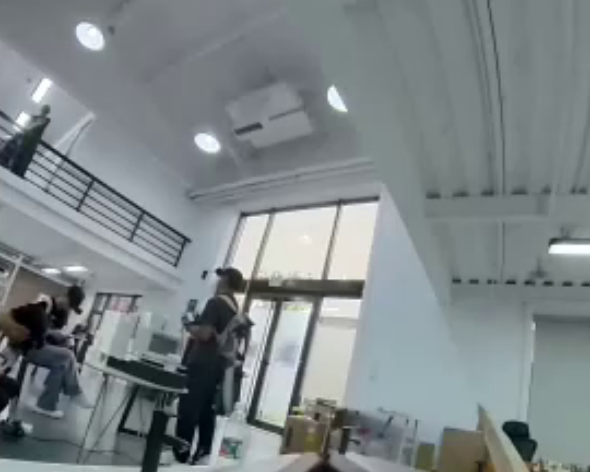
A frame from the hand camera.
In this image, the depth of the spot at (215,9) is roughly 430.1 cm.
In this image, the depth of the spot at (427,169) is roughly 249.4 cm.
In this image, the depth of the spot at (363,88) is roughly 181.2 cm.
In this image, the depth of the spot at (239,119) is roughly 571.5 cm.
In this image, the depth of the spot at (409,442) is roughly 321.2 cm.
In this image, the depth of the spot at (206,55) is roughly 500.9 cm.
